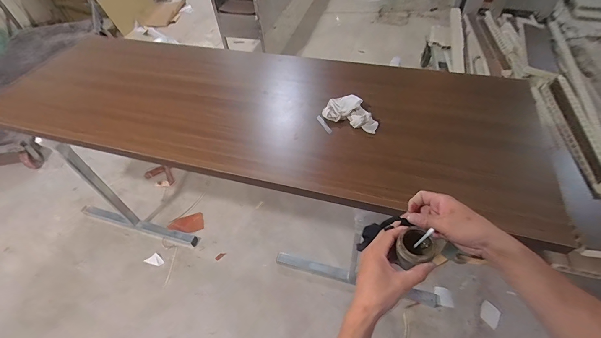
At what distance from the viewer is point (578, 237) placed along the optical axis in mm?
1154

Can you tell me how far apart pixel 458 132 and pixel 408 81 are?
0.960ft

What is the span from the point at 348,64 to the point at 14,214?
2293mm

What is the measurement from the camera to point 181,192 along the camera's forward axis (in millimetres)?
1938

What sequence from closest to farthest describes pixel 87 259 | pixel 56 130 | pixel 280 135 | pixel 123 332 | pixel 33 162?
pixel 280 135 < pixel 56 130 < pixel 123 332 < pixel 87 259 < pixel 33 162

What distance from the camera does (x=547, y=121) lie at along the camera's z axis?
182.8cm

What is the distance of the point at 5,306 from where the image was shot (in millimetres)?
1530

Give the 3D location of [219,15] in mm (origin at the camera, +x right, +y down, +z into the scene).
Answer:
(-641, -1207, 2284)

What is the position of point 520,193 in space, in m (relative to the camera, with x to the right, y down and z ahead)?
(0.608, 0.068, 0.799)

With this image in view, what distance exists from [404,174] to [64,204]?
2167 mm

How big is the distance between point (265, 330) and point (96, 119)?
115.8 cm

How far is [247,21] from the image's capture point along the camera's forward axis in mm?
2231

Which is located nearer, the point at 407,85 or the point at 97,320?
the point at 407,85

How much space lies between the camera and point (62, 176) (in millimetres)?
2040

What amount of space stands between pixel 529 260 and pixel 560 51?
2438 millimetres

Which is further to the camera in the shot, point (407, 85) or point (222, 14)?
point (222, 14)

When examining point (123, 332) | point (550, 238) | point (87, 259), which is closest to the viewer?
point (550, 238)

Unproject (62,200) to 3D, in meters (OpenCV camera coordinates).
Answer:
(-1.592, 0.212, 1.939)

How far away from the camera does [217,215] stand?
1.796 metres

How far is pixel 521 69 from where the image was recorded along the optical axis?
217.4 centimetres

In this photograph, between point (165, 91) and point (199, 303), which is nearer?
point (165, 91)

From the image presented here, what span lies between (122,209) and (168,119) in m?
0.831

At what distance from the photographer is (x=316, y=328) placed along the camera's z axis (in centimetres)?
138.1
